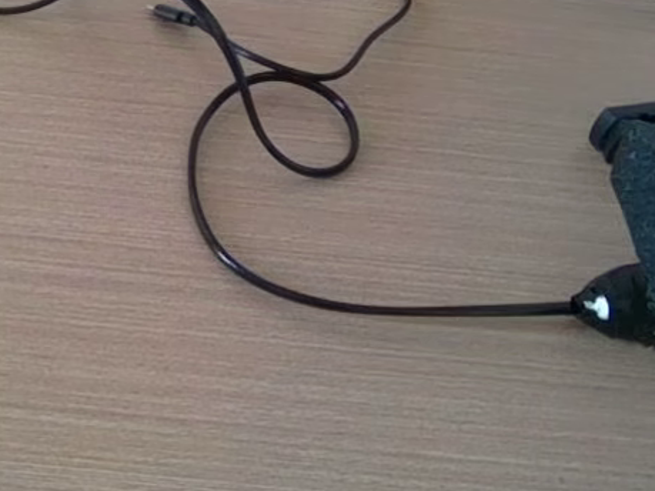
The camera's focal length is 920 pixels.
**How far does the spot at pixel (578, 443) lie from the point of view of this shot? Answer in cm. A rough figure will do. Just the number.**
33

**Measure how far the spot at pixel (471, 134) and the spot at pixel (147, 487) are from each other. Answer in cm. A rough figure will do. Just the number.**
21

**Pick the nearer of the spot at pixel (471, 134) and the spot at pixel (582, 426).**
spot at pixel (582, 426)

